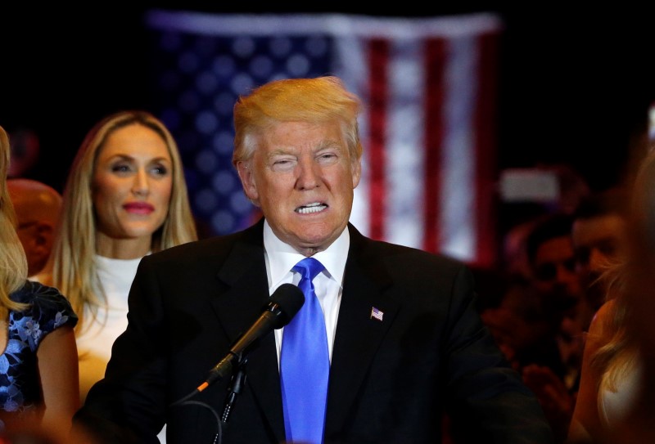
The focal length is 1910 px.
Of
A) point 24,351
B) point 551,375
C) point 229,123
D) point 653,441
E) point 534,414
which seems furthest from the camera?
point 229,123

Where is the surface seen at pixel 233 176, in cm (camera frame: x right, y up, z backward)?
(-87, 43, -1783)

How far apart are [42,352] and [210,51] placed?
12.4 m

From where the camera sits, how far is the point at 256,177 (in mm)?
5578

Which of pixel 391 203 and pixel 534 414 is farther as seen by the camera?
pixel 391 203

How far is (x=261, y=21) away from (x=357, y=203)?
6.47ft

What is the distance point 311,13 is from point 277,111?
42.3ft

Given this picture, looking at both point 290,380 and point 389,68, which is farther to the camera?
point 389,68

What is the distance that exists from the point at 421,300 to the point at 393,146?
13.4m

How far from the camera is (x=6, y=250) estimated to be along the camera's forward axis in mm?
5820

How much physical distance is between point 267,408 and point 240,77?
44.3 feet

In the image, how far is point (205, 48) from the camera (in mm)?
18031

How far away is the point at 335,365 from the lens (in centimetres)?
497

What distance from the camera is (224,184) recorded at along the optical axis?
17.9m

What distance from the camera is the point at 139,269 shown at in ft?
17.9

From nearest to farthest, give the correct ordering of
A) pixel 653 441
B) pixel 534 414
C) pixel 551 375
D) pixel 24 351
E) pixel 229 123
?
pixel 653 441 → pixel 534 414 → pixel 24 351 → pixel 551 375 → pixel 229 123

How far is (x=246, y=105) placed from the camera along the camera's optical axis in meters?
5.49

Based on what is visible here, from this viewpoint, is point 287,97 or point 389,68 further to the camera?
point 389,68

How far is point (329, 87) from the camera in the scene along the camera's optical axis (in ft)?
17.9

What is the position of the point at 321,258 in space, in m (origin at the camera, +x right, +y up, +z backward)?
(-0.02, -0.10, -5.31)

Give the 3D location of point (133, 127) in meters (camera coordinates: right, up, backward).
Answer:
(-0.79, 0.39, -7.83)

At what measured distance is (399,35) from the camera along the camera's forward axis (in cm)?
1852

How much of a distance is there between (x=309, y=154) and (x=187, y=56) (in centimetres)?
1277
